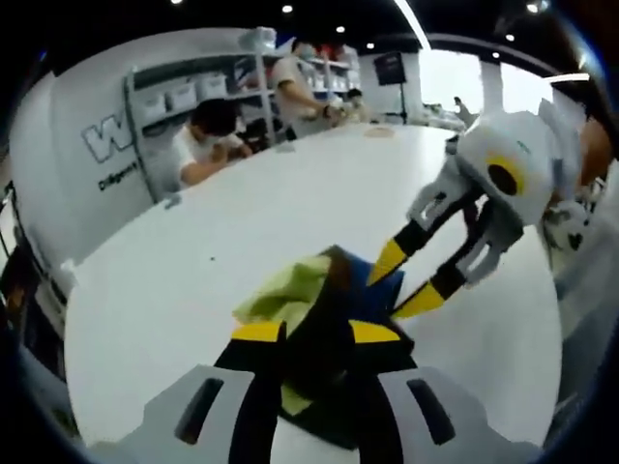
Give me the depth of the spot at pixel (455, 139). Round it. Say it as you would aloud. twenty-seven inches
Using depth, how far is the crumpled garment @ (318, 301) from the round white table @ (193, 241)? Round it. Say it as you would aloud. fifteen inches
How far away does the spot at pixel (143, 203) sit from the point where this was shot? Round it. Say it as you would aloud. sixty-nine inches
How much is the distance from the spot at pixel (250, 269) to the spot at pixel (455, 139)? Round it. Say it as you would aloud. thirty-eight inches
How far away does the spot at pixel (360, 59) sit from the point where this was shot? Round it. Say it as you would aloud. one hundred forty-seven inches
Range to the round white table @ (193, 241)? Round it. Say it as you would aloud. sixteen inches
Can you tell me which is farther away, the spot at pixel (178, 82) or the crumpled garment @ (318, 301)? the spot at pixel (178, 82)
